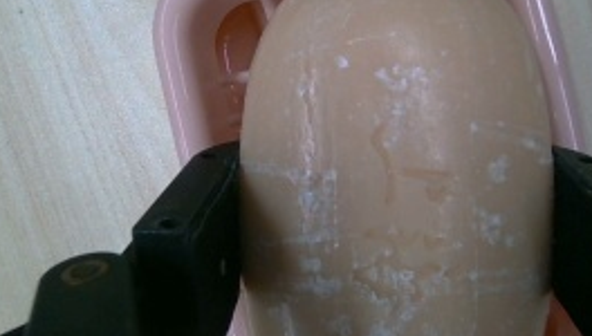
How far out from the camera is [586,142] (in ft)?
0.428

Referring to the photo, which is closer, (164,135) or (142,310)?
(142,310)

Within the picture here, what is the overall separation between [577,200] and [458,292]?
25 mm

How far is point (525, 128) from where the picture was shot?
0.071 metres

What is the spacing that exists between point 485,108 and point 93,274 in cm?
5.8

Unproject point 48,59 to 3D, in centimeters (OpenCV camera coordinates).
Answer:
(-7.0, -3.1, 14.4)

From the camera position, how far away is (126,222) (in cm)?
14.6

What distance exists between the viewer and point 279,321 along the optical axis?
7.6 centimetres

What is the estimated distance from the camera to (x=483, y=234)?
0.225 ft

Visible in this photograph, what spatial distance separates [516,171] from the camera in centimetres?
7.0

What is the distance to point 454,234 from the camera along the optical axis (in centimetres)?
6.8

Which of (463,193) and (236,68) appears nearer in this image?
(463,193)

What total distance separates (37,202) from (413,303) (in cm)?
12.1

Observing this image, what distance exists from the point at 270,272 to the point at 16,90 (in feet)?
0.359

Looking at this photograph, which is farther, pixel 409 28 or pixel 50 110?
pixel 50 110

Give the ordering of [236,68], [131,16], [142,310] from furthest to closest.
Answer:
[131,16], [236,68], [142,310]

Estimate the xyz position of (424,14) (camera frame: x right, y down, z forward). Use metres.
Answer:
(0.020, -0.023, 0.071)

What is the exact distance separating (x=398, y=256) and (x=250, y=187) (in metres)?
0.025

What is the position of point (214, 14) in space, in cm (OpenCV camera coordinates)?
(-1.8, -3.4, 10.9)

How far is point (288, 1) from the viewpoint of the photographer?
0.080 m

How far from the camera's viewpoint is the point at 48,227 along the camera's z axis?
148 millimetres

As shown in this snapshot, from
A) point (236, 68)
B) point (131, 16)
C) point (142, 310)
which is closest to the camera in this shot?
point (142, 310)

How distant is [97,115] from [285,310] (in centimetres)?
9.5
